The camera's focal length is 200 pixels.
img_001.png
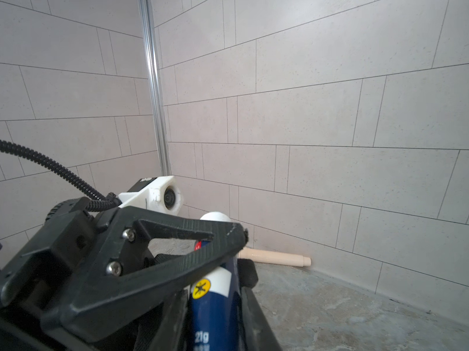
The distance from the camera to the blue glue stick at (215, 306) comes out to 74 mm.
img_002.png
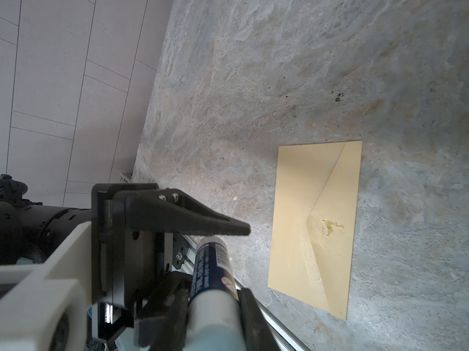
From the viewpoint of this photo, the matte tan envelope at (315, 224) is 298 mm away.
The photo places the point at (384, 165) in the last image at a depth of 268 mm.
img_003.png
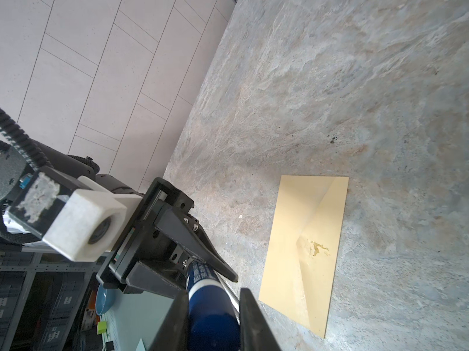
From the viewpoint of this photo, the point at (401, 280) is 256 mm away.
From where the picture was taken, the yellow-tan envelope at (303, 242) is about 333 mm away.
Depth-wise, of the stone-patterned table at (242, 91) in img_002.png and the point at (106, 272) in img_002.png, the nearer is the point at (106, 272) in img_002.png.
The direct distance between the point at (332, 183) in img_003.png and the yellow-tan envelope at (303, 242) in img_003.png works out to 101 mm.
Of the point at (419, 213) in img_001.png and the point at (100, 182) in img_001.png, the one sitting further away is the point at (100, 182) in img_001.png.
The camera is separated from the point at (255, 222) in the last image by 406 mm.
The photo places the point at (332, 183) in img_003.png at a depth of 335 mm.
